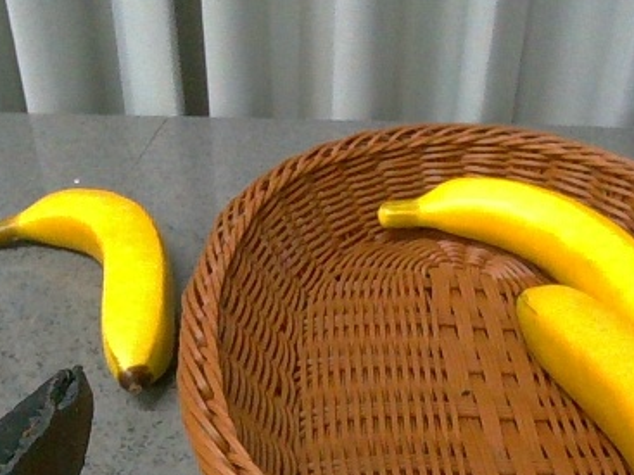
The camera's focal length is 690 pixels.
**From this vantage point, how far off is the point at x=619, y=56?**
roughly 62.1 cm

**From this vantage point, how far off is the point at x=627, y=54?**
roughly 61.6 cm

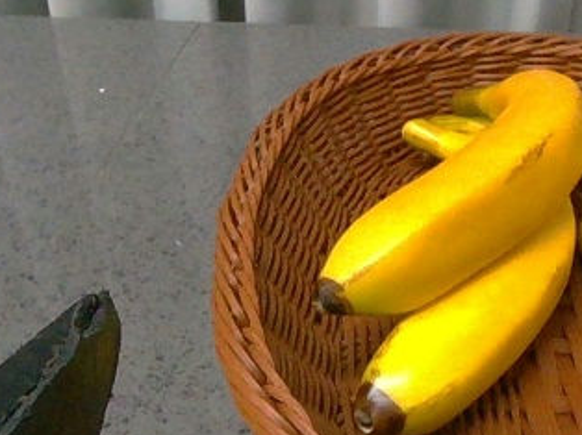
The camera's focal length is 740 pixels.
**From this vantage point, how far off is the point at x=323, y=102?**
roughly 36.4 cm

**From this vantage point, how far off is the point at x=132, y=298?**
roughly 34.3 cm

